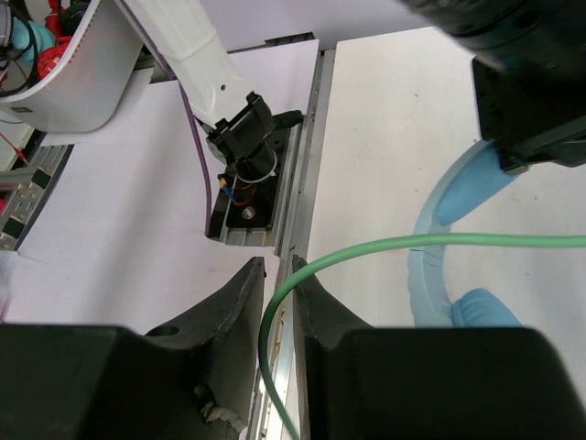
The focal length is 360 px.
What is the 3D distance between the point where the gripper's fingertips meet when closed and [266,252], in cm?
33.3

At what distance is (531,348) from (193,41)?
386 mm

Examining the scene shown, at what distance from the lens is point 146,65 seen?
31.32 inches

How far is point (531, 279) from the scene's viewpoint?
37.0 centimetres

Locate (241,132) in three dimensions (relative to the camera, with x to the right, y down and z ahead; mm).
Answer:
(-60, -107, 411)

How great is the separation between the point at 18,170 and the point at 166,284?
460 mm

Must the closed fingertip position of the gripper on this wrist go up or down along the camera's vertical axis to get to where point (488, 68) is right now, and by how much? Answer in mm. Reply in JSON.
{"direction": "up", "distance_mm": 90}

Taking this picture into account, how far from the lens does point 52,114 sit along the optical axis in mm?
678

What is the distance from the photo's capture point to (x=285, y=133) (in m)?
0.564

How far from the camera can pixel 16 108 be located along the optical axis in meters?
0.670

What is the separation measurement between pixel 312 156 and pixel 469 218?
0.238 meters

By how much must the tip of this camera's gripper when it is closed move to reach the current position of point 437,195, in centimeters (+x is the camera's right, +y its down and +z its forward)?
(9.0, -3.4, 5.8)

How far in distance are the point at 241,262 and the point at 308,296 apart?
394 millimetres

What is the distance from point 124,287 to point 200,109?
0.296m

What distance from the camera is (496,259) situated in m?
0.390

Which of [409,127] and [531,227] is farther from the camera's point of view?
[409,127]

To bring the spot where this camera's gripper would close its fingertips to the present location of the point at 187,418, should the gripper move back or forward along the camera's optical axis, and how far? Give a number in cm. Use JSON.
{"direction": "back", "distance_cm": 9.9}

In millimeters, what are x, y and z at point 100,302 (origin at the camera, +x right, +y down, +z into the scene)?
(-285, 114, 525)

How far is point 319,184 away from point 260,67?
30.6cm

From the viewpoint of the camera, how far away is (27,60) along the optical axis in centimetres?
63.1

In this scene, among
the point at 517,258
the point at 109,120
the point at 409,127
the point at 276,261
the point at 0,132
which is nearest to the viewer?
the point at 517,258

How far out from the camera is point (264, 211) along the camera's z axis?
508mm

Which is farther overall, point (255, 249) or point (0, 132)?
point (0, 132)

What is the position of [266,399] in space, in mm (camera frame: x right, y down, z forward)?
(-29, 191, 393)

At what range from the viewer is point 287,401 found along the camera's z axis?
1.268 ft

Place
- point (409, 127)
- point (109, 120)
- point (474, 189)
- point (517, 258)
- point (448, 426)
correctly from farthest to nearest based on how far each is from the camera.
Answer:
1. point (109, 120)
2. point (409, 127)
3. point (517, 258)
4. point (474, 189)
5. point (448, 426)

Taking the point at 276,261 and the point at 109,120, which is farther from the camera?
the point at 109,120
